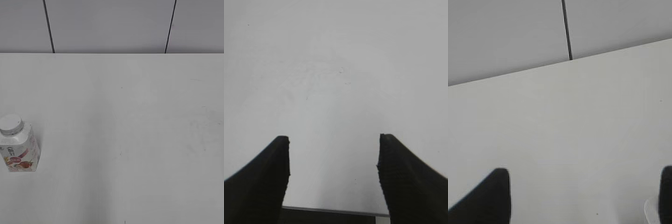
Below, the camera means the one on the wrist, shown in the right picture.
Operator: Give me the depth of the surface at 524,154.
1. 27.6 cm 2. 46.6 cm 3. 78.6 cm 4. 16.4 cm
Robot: 2
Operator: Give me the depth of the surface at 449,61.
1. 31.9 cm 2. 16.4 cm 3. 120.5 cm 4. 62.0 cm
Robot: 4
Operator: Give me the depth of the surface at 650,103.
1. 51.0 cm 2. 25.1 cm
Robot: 1
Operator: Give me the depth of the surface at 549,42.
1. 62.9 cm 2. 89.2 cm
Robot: 1
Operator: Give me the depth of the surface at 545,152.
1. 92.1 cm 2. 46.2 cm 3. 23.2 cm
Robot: 2
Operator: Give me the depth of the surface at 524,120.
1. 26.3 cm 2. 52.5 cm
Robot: 2
